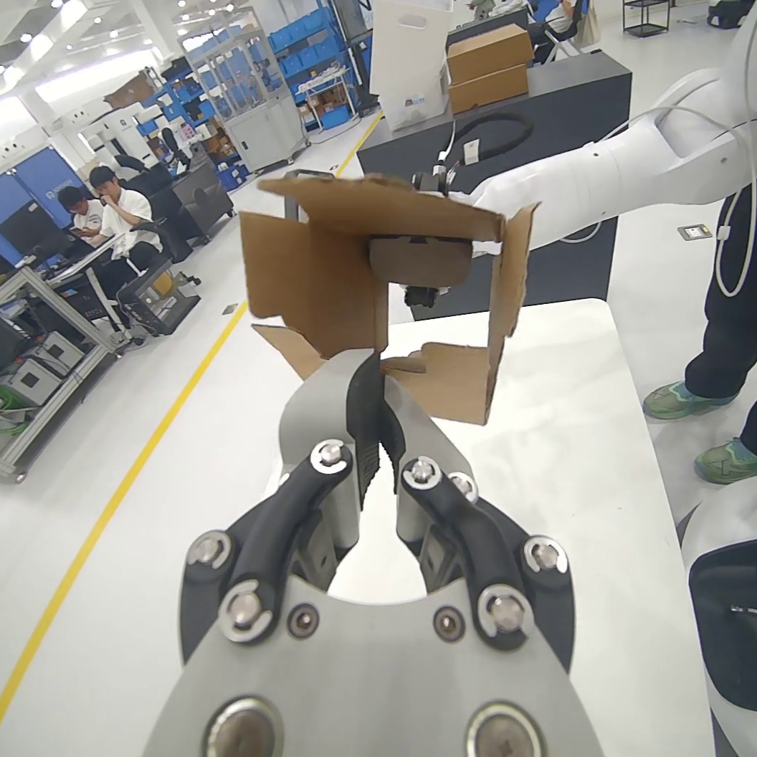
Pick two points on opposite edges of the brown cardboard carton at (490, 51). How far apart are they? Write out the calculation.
Real span ≈ 20.8 cm
Edges: (448, 64), (529, 40)
Span in the image = √((529 − 448)² + (64 − 40)²) = 84 px
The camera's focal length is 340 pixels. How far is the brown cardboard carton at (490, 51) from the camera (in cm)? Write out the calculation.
Distance from the camera = focal length × real span ÷ span in the image = 340 × 20.8 ÷ 84 = 84.2 cm
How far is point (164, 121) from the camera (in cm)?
393.3
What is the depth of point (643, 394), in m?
1.19
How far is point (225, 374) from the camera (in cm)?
209.1
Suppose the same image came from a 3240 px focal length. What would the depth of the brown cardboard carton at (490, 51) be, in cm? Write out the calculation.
Distance from the camera = focal length × real span ÷ span in the image = 3240 × 20.8 ÷ 84 = 802.3 cm
